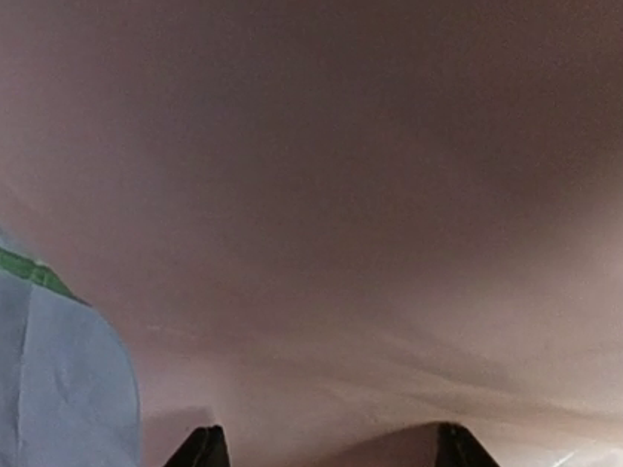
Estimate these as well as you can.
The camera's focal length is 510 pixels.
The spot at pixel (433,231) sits 0.098 m from the camera.
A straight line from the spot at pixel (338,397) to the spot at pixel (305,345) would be 0.012 m long.
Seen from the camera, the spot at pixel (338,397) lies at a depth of 0.097 m.
